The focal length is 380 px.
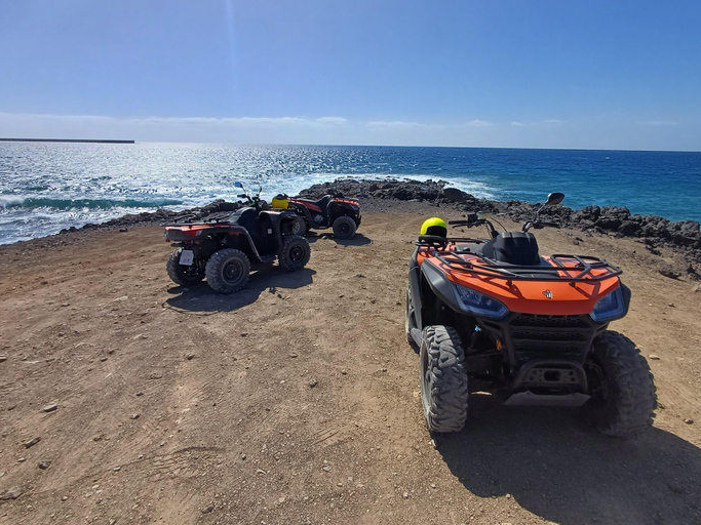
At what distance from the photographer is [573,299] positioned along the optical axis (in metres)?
2.54

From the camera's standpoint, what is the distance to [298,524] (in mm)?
2484

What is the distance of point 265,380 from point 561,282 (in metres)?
3.00

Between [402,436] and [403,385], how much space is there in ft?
2.55

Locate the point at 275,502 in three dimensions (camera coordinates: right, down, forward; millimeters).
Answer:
(-506, 1641, 2648)

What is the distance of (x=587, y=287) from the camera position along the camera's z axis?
8.84 feet

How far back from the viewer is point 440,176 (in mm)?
45711

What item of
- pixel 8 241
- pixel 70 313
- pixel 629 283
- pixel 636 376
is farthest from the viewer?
pixel 8 241

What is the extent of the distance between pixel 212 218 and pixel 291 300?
92.0 inches

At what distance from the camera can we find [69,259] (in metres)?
10.3

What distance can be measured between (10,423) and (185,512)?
83.3 inches

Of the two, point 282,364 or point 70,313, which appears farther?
point 70,313

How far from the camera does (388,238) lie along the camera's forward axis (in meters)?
12.3

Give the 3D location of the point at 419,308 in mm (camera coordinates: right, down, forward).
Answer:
(719, 475, 3969)

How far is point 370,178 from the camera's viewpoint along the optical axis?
3833 centimetres

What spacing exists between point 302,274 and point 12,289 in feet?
17.5

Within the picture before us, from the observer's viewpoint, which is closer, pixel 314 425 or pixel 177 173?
pixel 314 425

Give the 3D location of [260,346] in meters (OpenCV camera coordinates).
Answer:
(-1.12, 1.05, 4.87)

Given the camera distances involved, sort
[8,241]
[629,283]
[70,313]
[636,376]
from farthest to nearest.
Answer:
[8,241]
[629,283]
[70,313]
[636,376]

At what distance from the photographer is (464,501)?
2607mm

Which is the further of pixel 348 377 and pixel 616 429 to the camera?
pixel 348 377

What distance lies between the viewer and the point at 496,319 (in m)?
2.64

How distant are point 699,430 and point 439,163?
3080 inches
